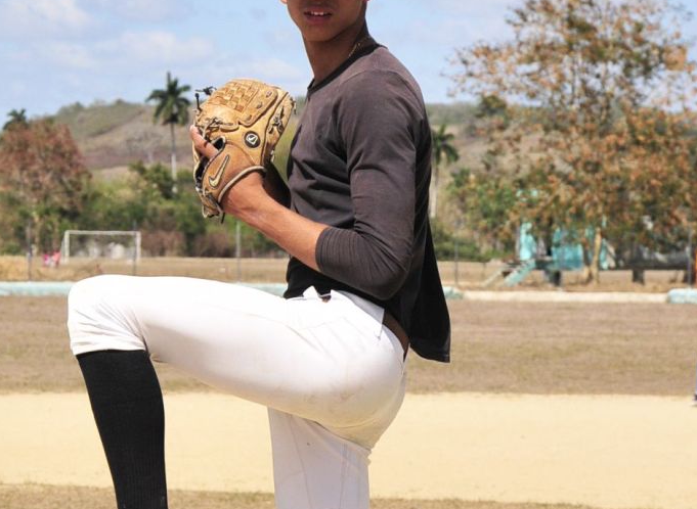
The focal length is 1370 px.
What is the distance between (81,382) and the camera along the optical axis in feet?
51.1

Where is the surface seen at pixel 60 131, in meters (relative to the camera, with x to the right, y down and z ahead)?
(-14.48, -6.21, 68.49)

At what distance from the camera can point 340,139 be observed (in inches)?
131

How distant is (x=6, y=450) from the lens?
10.7m

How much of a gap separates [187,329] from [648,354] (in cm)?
1763

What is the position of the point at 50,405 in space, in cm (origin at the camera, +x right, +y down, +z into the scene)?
(-295, 149, 1348)

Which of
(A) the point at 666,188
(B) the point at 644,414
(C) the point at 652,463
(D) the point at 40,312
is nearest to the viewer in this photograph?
(C) the point at 652,463

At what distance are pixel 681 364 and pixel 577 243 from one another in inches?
783

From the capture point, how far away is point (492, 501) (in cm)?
881

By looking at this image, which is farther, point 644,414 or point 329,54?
point 644,414

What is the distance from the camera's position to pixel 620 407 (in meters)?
14.2

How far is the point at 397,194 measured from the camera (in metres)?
3.19

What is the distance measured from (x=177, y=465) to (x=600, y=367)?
946 cm

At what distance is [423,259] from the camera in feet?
11.7

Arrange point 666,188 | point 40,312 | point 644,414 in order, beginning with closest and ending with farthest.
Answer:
point 644,414
point 40,312
point 666,188

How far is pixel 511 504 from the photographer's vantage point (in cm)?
868

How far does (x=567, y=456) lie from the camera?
35.4 ft

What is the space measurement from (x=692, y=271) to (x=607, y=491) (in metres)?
29.4

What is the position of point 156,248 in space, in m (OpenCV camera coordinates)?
(-7.17, -0.21, 50.76)

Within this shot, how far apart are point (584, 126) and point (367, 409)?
34.9m

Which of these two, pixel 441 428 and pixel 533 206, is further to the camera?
pixel 533 206

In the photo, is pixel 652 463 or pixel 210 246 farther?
pixel 210 246

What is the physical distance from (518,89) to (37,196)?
34043 millimetres
